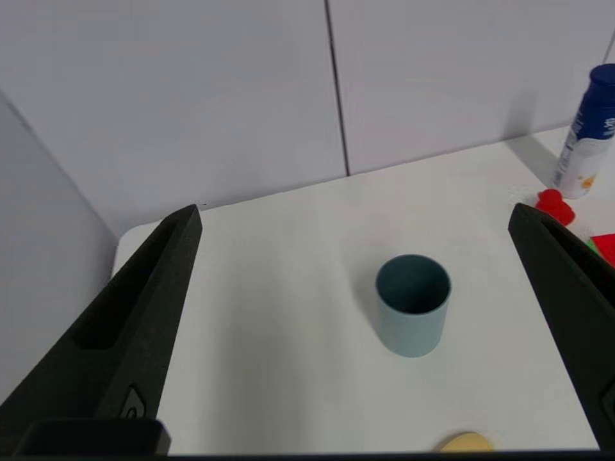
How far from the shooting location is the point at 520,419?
38.5 centimetres

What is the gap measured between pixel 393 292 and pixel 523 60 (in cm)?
39.5

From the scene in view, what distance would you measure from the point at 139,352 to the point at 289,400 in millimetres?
396

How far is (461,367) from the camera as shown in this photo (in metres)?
0.429

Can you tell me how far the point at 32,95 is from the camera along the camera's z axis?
0.510m

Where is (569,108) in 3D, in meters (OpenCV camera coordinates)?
(0.423, -0.197, 0.643)

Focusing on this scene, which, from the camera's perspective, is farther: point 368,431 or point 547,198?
point 547,198

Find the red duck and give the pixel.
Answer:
(555,206)

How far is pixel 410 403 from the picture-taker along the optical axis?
0.415 metres

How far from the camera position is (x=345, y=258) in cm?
55.8

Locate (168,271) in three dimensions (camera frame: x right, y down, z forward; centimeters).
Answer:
(-3.2, 0.9, 9.6)

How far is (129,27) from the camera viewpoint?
0.469 metres

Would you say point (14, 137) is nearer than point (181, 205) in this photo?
Yes

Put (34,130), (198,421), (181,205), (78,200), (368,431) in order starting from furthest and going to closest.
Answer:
(181,205) → (78,200) → (34,130) → (198,421) → (368,431)

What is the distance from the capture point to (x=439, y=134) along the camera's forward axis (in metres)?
0.638

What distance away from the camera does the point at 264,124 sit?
1.907 ft

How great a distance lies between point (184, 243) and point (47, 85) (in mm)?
512

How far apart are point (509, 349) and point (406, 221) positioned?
0.220 metres
